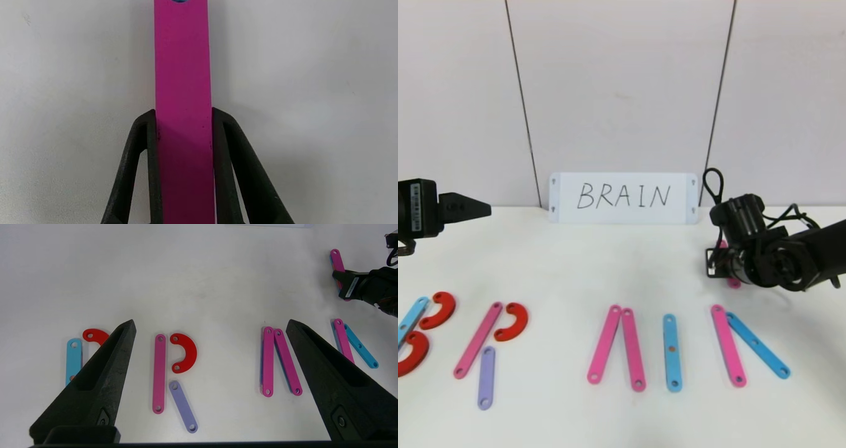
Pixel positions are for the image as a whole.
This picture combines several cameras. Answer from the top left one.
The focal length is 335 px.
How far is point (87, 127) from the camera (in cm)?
12.5
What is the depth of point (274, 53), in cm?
13.5
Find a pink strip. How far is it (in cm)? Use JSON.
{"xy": [183, 103], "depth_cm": 11.6}
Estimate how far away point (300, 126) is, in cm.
13.3
